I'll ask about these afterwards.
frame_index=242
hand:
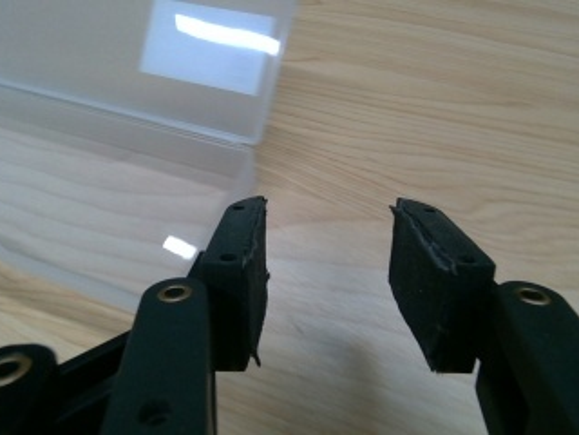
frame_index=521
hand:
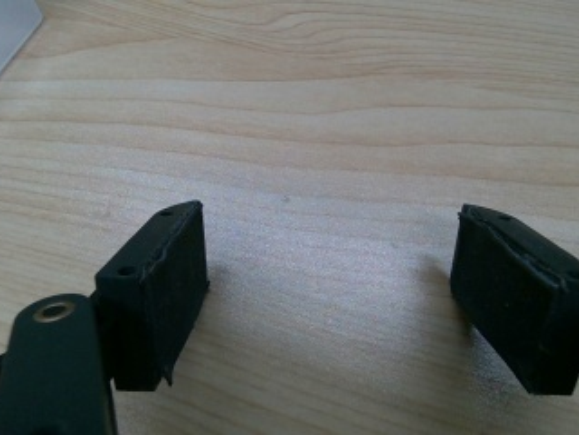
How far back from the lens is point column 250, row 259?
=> about 0.110 metres
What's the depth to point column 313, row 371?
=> about 0.096 metres
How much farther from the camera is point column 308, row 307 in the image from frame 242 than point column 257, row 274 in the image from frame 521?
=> 0.030 metres
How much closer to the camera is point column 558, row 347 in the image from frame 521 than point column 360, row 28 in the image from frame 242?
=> 0.176 metres
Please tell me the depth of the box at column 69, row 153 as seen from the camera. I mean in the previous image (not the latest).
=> about 0.184 metres
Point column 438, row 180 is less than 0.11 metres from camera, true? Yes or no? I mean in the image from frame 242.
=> no
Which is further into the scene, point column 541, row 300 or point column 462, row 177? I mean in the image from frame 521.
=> point column 462, row 177
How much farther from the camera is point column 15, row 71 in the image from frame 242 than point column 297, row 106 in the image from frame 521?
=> 0.047 metres
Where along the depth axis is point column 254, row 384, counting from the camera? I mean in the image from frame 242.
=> about 0.124 metres
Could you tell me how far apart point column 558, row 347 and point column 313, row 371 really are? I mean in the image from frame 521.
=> about 0.053 metres
